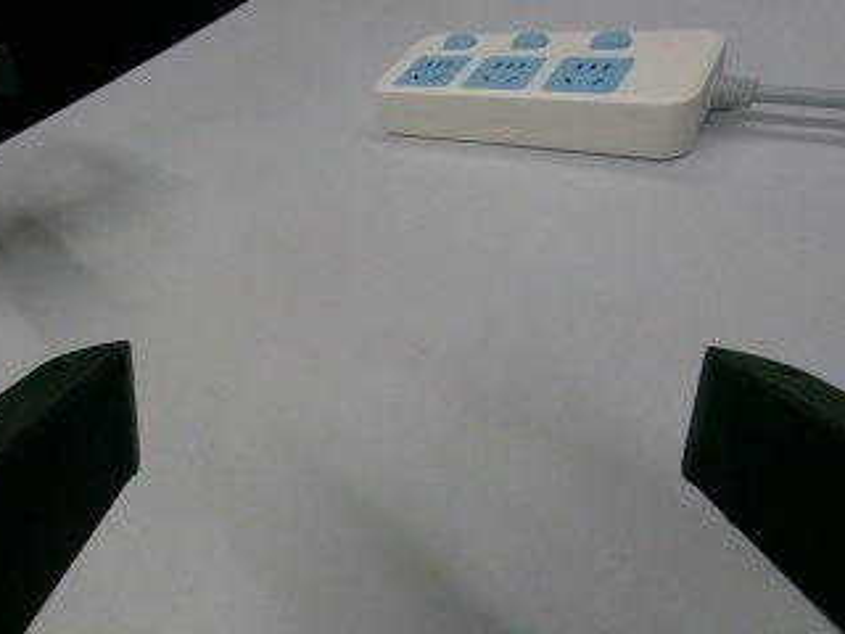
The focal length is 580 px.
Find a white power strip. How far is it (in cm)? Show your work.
Location: (579, 91)
Edge pixels: (376, 93), (709, 93)
Span in the image = 709 − 376 = 333 px
Actual span ≈ 16.0 cm
Depth = focal length × actual span ÷ span in the image = 580 × 16.0 ÷ 333 = 27.9 cm
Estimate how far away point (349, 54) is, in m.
0.43
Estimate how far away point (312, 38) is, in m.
0.48
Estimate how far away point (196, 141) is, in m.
0.41
